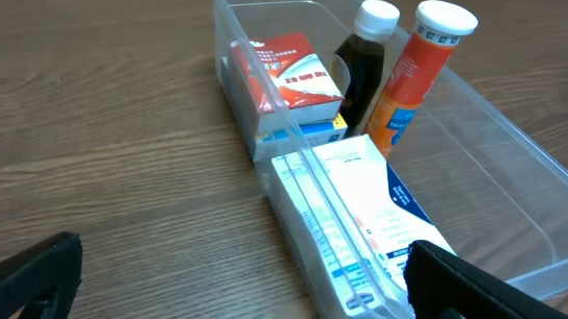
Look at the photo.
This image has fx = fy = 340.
In the pointing direction, the distance still to close between the jaws and the dark bottle @ (356, 70) is 195 millimetres.
Compared with the jaws, the dark bottle @ (356, 70) is off to the right.
